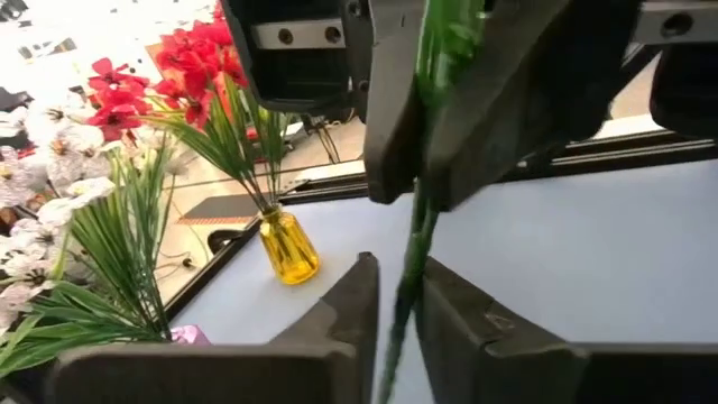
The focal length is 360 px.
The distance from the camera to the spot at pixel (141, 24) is 184 in.
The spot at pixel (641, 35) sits 4 in from the camera.
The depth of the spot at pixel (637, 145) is 20 in.
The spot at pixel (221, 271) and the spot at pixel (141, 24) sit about 214 in from each other.
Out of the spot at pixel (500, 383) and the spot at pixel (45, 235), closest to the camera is the spot at pixel (500, 383).
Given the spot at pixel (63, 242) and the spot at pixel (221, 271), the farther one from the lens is the spot at pixel (221, 271).
